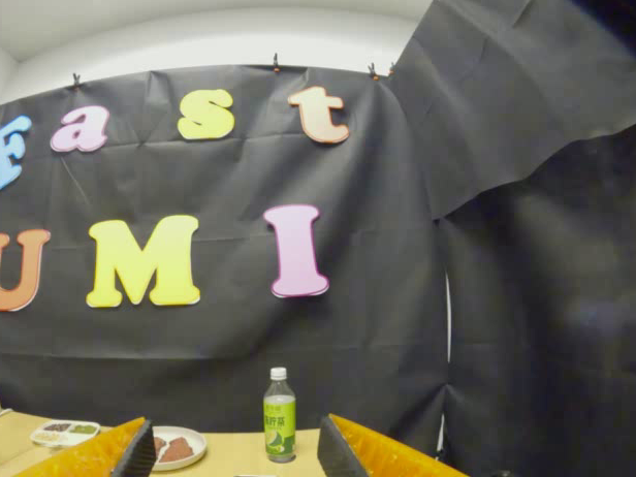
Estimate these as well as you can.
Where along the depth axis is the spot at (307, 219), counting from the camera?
40.0 in.

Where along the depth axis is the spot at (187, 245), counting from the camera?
37.1 in.

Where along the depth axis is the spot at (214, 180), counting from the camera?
40.7 in.

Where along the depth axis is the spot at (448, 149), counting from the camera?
37.5 in.

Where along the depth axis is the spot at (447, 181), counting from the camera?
38.2 in.

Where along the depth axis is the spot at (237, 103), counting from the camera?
45.0 in.

